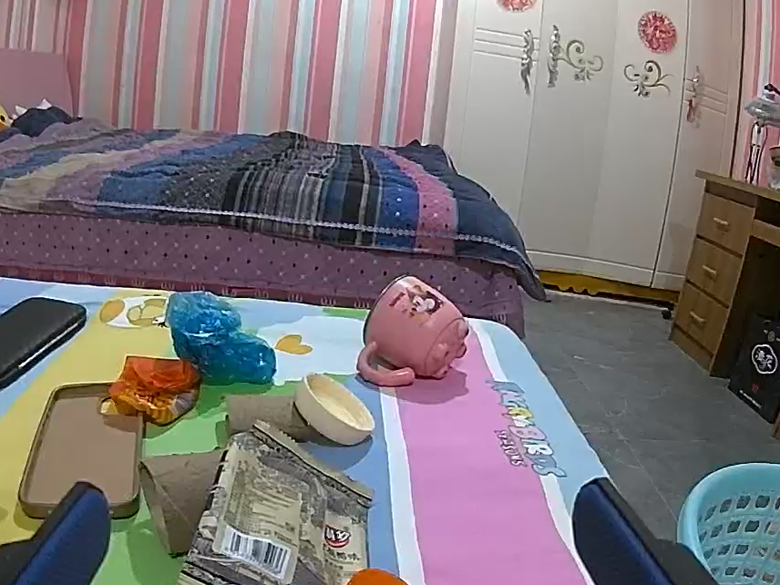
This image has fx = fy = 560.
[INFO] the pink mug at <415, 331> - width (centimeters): 8
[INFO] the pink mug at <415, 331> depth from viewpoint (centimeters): 47
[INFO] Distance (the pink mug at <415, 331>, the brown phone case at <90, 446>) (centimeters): 27
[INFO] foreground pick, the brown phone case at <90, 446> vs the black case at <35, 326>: brown phone case
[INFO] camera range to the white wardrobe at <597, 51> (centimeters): 225
